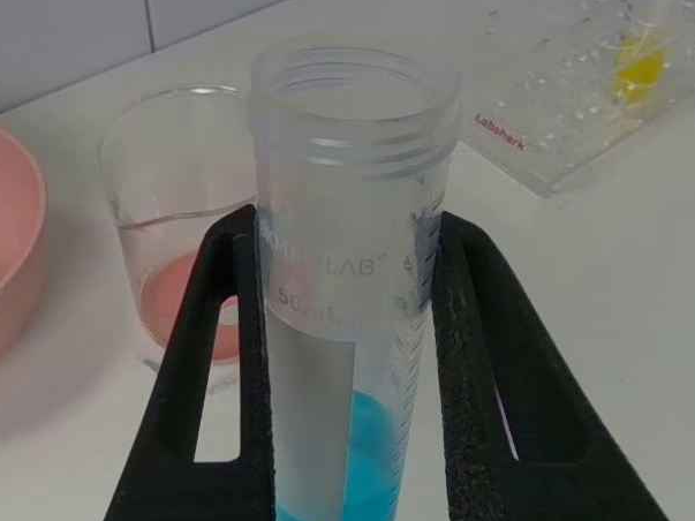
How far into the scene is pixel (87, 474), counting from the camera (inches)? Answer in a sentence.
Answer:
Measured from the camera, pixel (87, 474) is 12.5 inches away.
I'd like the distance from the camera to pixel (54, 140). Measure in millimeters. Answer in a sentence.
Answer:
The distance between the lens and pixel (54, 140) is 451 millimeters.
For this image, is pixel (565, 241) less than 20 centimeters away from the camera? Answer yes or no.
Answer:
No.
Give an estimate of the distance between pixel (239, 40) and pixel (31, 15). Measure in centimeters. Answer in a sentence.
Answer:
The segment joining pixel (239, 40) and pixel (31, 15) has a length of 14.8 centimeters.
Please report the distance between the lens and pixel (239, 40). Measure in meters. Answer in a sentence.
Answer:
Measured from the camera, pixel (239, 40) is 0.531 meters away.
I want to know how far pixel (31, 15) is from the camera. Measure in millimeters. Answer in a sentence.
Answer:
From where the picture was taken, pixel (31, 15) is about 437 millimeters away.
